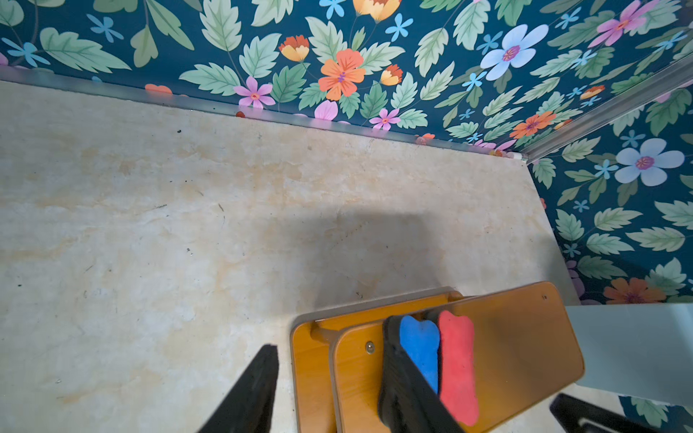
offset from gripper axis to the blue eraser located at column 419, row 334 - right 6.3 cm / down 6.5 cm
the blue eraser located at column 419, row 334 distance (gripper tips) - 10.9 cm
